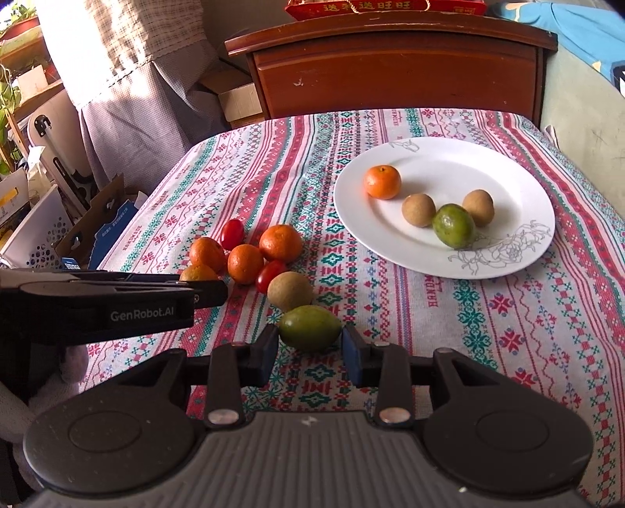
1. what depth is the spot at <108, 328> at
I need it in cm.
Around 9.5 centimeters.
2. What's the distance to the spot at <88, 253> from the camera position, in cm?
Its depth is about 50.8 centimeters.
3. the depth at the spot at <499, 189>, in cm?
That's 22.9 centimeters.
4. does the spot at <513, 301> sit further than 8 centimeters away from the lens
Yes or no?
yes
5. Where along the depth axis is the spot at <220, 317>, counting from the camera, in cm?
20.3 centimeters from the camera.
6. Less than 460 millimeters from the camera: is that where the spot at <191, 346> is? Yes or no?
yes
